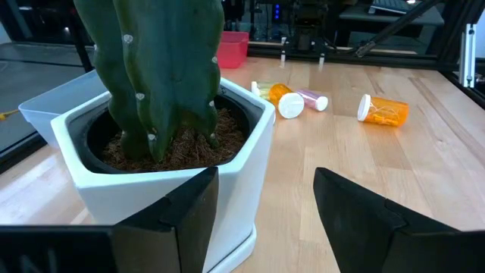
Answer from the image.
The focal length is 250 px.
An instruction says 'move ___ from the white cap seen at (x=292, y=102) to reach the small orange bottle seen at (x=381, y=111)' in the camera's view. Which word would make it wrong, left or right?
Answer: Left.
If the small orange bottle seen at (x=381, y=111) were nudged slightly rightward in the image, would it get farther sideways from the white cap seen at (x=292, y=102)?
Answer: Yes.
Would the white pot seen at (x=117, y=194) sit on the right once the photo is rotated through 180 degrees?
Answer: Yes.
